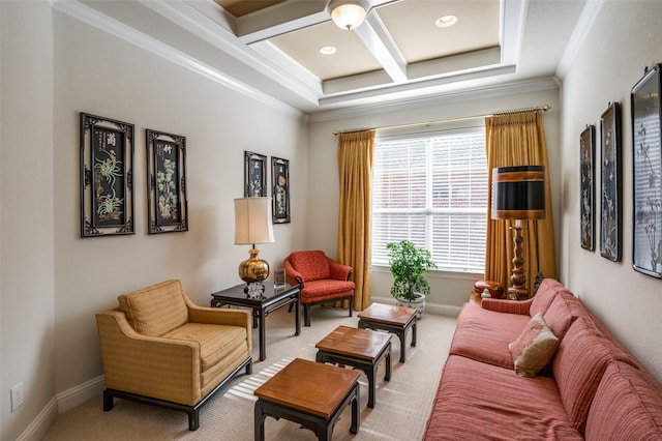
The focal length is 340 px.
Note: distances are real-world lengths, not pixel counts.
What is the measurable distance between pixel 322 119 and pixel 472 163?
231 cm

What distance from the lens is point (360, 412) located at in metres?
2.38

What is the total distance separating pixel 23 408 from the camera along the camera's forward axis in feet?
6.51

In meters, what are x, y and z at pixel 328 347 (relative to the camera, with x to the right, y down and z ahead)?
(-0.02, 0.95, 2.53)

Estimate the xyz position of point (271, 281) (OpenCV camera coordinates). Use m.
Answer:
(-0.75, 0.76, 4.25)

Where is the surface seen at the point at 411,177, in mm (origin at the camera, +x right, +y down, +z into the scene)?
(1136, -608, 4805)

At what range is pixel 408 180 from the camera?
15.8ft

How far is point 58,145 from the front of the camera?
2350 mm

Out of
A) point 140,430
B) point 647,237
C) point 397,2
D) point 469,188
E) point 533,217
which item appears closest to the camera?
point 647,237

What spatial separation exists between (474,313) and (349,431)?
1581mm

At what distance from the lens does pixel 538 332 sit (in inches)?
83.0

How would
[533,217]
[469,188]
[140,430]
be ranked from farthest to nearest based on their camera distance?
[469,188] > [533,217] > [140,430]

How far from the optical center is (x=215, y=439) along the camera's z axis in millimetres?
2104

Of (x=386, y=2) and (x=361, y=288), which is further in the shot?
(x=361, y=288)

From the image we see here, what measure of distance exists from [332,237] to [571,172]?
312 centimetres

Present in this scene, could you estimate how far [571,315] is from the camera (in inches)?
79.8

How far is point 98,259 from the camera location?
8.55 feet

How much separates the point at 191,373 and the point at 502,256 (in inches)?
140

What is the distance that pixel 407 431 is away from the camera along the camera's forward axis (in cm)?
219

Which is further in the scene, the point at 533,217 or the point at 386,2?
the point at 533,217

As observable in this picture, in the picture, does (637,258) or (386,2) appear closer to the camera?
(637,258)

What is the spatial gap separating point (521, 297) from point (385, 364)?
169 cm

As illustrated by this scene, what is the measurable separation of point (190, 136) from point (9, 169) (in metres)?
1.65
